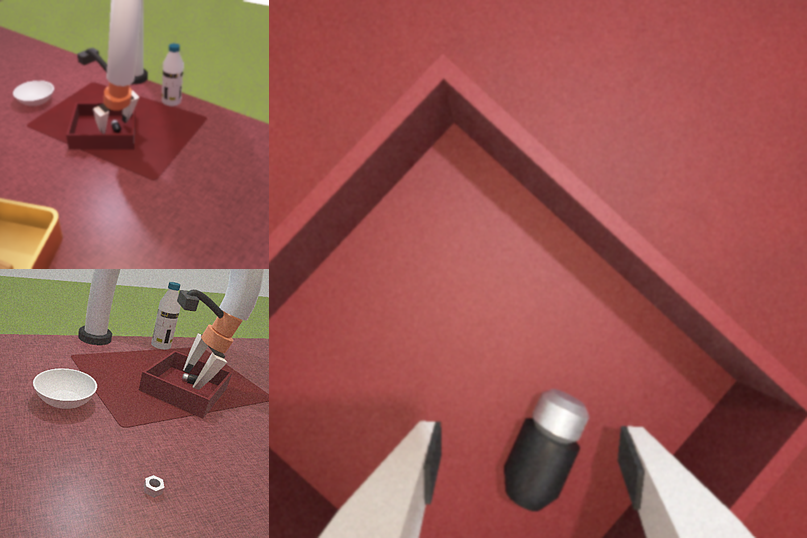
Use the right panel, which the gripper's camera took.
How far is the plug at (x=545, y=450) from where the picture was taken? In m, please.
Answer:
Somewhere near 0.155 meters.
What's the distance to the point at (x=804, y=519) from the camera position? In m, please.
Answer:
It's 0.191 meters away.
how about the tray at (x=460, y=335), is it farther than 0.3 meters from the camera
(yes/no)
Answer:
No.
What's the camera's distance to the point at (x=576, y=418)? In m, please.
Answer:
The point at (x=576, y=418) sits about 0.158 meters away.
So how far away from us is the point at (x=499, y=398) in this picture? In m, please.
Answer:
The camera is 0.175 meters from the point at (x=499, y=398).
